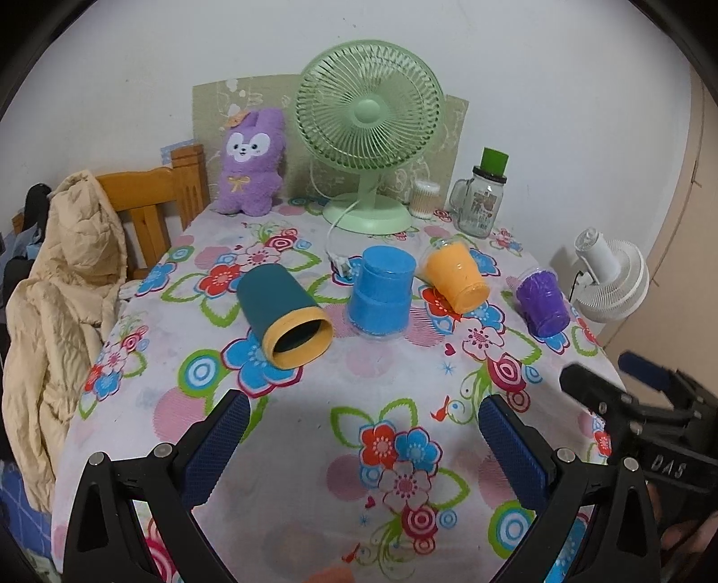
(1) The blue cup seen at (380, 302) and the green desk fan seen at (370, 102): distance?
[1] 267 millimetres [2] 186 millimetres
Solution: [1] 267 millimetres
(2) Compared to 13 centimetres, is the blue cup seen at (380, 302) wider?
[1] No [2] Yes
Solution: [1] No
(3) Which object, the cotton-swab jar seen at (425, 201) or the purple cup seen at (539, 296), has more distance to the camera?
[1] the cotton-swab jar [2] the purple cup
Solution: [1] the cotton-swab jar
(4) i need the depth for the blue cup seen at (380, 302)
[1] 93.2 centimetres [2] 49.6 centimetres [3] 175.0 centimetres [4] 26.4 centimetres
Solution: [4] 26.4 centimetres
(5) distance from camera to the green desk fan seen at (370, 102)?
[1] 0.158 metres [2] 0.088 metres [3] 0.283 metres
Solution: [3] 0.283 metres
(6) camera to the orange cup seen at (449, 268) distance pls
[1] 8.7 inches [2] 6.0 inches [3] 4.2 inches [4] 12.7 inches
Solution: [4] 12.7 inches
